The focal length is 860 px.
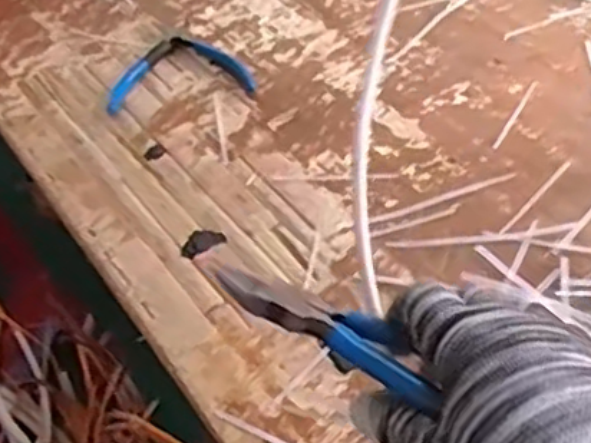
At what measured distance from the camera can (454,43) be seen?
817mm

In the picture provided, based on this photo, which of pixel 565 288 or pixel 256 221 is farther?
pixel 256 221

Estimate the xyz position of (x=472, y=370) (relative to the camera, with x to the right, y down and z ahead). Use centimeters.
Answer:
(6.0, 5.0, 27.9)

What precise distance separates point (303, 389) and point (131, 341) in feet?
1.543

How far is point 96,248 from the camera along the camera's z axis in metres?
0.671

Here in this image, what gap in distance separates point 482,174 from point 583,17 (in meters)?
0.253

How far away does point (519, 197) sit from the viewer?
640mm

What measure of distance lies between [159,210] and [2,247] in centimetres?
75.3

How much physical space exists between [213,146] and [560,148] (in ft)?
0.946

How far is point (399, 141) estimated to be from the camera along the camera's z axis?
2.347ft

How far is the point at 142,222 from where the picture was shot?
69.4 centimetres

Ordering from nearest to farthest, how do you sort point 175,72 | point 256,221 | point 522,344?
1. point 522,344
2. point 256,221
3. point 175,72

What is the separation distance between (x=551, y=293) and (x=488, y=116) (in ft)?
0.693

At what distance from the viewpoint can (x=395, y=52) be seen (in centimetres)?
81.3

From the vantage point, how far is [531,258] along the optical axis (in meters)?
0.591

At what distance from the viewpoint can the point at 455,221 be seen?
0.629m

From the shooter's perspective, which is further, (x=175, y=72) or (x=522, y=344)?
(x=175, y=72)

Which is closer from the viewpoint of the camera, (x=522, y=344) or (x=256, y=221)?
(x=522, y=344)

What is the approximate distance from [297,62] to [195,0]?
0.553ft

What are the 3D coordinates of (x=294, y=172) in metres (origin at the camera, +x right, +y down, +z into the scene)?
(0.003, -0.038, 0.708)

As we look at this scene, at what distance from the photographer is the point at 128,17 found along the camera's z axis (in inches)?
36.54

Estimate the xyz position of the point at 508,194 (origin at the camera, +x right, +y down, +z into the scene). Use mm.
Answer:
(165, -21, 645)

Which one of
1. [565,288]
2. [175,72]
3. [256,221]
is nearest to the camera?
[565,288]
